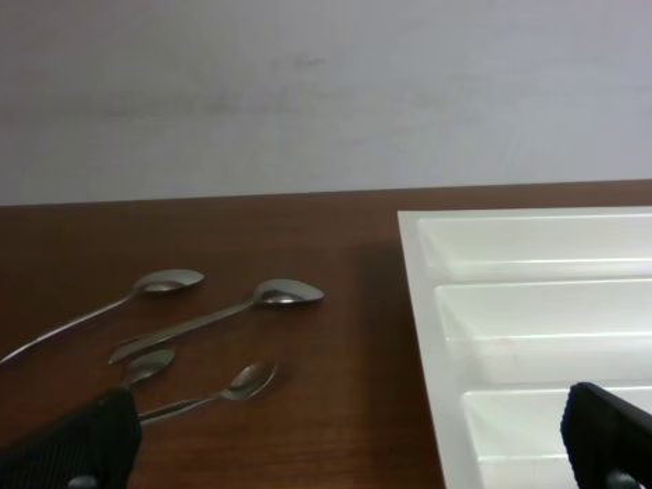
Query: How far to the side of the end effector does the shiny metal spoon seen at (252,379) lie?
Result: left by 7.3 centimetres
Query: Would the hand remain short of the shiny metal spoon seen at (252,379) following a 31 centimetres forward move along its axis? Answer yes or no.
Result: no
